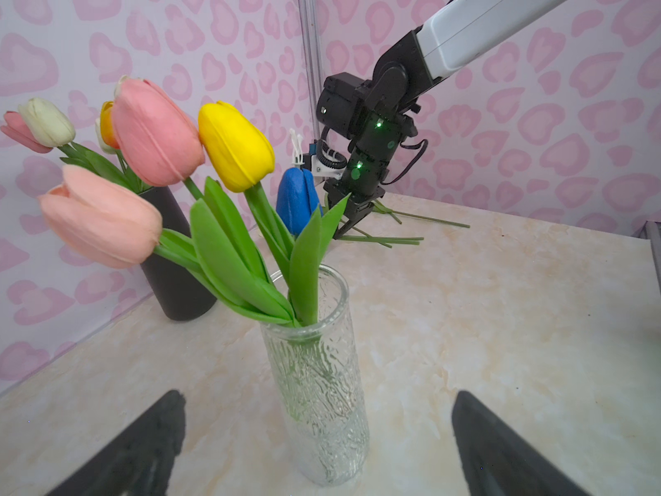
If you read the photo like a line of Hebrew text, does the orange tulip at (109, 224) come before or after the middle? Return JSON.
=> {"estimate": "after"}
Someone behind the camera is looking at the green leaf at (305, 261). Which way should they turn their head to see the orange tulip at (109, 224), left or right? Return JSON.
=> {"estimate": "left"}
